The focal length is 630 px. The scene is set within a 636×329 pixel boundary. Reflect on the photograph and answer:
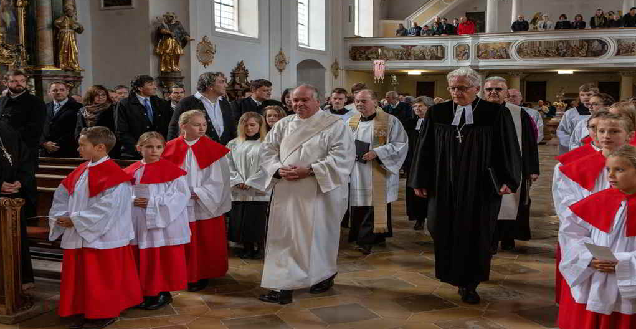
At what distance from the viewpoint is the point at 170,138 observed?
5.58 m

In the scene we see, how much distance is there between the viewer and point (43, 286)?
5051mm

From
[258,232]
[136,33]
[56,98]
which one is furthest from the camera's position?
[136,33]

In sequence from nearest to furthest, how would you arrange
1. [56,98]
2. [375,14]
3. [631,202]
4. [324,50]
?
1. [631,202]
2. [56,98]
3. [324,50]
4. [375,14]

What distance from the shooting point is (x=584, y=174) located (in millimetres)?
3471

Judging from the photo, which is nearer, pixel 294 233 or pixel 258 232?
pixel 294 233

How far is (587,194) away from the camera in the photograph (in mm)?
3463

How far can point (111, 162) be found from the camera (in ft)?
13.4

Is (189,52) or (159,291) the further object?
(189,52)

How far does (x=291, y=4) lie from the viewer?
18.3 m

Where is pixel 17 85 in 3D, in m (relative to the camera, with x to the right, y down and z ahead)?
(-2.75, -0.73, 5.73)

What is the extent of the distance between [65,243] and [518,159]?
124 inches

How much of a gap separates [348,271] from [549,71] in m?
19.6

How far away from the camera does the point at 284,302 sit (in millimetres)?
4631

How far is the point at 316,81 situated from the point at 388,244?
15.3 m

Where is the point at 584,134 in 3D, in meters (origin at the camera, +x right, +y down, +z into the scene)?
(2.75, -0.31, 6.45)

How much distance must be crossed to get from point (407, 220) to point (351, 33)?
52.5ft

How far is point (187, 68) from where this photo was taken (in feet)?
47.3

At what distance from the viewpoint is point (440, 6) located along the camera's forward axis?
26567mm

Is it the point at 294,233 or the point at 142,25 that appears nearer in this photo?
the point at 294,233

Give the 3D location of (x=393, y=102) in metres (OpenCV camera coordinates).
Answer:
(1.13, -0.92, 9.30)

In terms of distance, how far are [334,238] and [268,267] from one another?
21.5 inches

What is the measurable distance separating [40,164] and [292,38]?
12.9m
